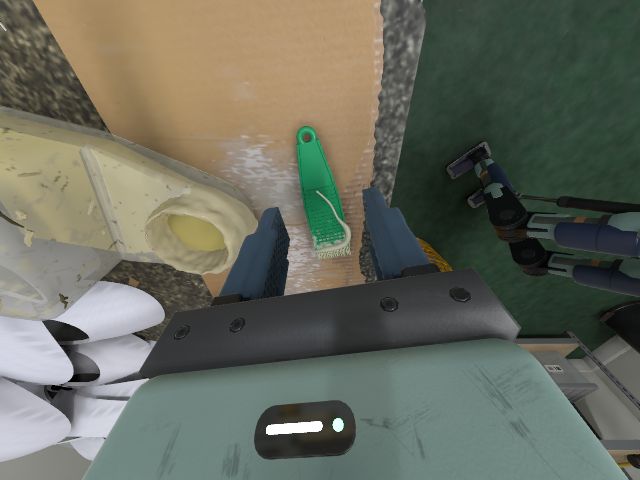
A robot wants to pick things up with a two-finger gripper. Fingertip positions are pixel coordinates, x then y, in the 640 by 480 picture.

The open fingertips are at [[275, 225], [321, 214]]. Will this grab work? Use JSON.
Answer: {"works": false, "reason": "finger_hits_object"}

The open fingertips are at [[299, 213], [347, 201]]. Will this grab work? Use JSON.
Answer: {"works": true}

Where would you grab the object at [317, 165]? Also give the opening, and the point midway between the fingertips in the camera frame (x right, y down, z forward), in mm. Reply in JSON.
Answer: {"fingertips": [[292, 208], [352, 195]], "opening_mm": 59, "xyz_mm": [2, -36, 217]}

